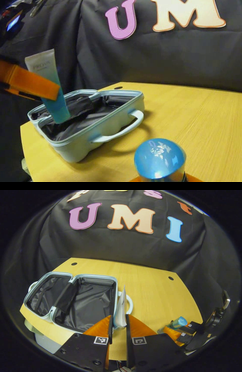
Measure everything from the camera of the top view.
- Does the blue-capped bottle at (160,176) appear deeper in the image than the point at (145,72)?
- nope
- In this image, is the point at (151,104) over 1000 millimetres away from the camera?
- nope
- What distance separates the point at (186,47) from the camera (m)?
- It's 0.624 metres away.
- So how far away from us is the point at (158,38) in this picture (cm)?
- Roughly 69.9 centimetres from the viewpoint.
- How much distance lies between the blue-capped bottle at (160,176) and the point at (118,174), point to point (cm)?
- 21.1 centimetres or so.
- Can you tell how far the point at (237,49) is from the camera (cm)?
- The depth is 45.1 centimetres.
